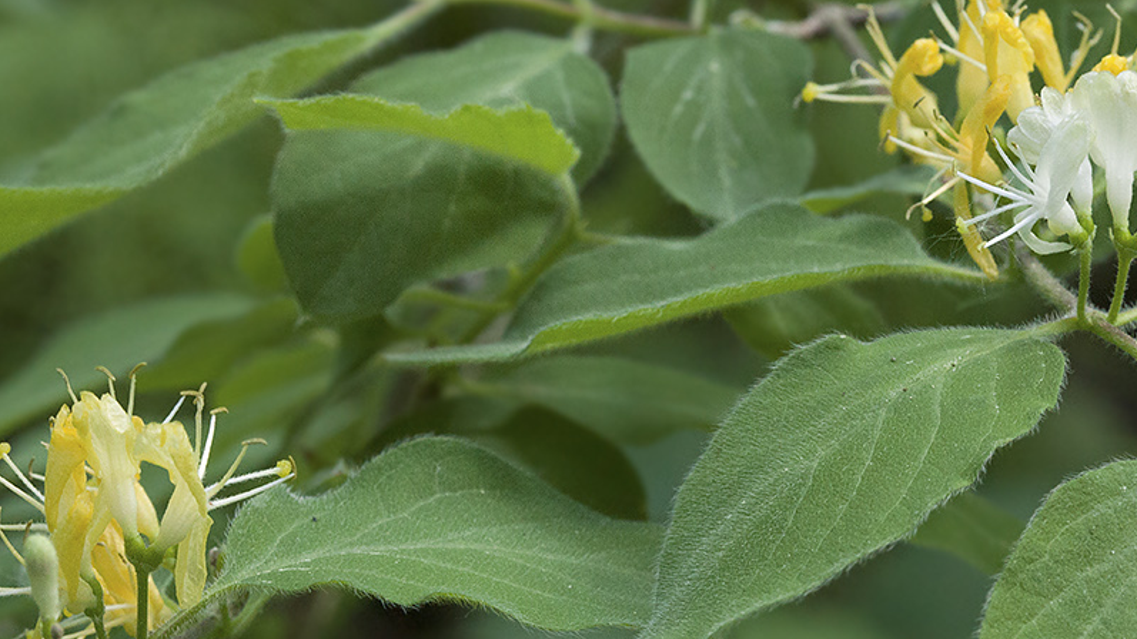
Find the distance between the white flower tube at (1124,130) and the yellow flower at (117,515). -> 7.7 centimetres.
